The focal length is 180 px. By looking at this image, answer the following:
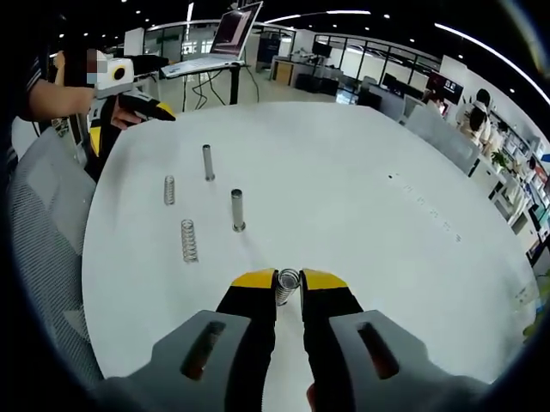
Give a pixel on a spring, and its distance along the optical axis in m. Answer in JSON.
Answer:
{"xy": [288, 283], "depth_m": 0.113}

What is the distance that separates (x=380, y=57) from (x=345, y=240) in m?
5.918

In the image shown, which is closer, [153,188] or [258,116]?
[153,188]

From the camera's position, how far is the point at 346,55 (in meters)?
3.920

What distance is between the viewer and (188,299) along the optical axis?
144mm

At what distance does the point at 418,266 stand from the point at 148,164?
52.5 cm

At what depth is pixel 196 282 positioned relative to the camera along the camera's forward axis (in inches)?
6.31

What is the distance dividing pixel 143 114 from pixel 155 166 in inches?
4.28

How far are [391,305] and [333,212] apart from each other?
0.539 ft

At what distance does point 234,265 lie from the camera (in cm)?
18.5

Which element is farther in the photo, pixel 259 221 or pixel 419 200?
pixel 419 200

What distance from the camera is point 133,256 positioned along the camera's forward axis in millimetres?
159

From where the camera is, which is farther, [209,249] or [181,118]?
[181,118]

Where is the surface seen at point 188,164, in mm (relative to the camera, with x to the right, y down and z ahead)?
(-179, -65, 313)

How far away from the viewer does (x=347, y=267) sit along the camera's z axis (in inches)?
7.98

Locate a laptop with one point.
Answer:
(216, 42)

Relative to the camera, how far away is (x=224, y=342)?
4.4 centimetres

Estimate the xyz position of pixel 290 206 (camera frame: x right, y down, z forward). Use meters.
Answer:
(0.012, 0.012, 0.270)

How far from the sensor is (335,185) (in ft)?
1.082
